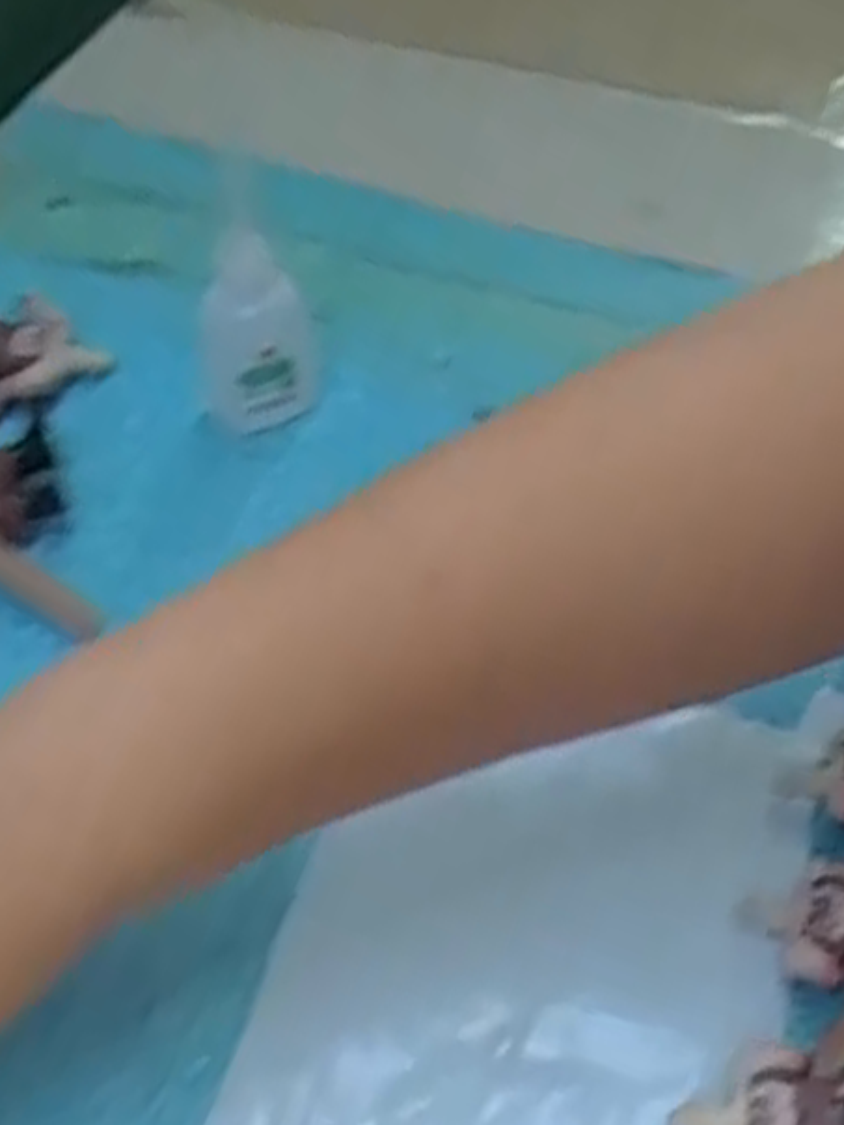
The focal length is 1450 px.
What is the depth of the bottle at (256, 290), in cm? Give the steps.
Edges: (233, 157), (264, 432)
Actual size ≈ 8.1 cm
Size in the image = √((264 − 233)² + (432 − 157)²) = 277 px
Distance from the camera = focal length × actual size / size in the image = 1450 × 8.1 / 277 = 42.4 cm
